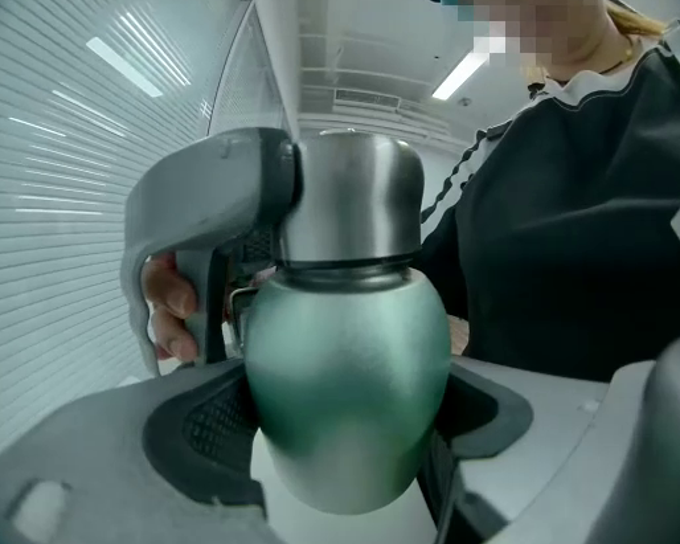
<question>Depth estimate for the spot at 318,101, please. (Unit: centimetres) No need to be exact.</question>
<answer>242 centimetres</answer>
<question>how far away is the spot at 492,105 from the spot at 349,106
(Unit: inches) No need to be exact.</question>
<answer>80 inches</answer>
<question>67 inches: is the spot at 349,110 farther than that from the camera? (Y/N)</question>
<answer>Y</answer>
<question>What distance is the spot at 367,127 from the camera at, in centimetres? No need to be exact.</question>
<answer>257 centimetres</answer>
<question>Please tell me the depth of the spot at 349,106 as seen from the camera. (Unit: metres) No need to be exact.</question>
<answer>2.29 metres</answer>
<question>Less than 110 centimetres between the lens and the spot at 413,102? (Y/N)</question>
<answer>N</answer>
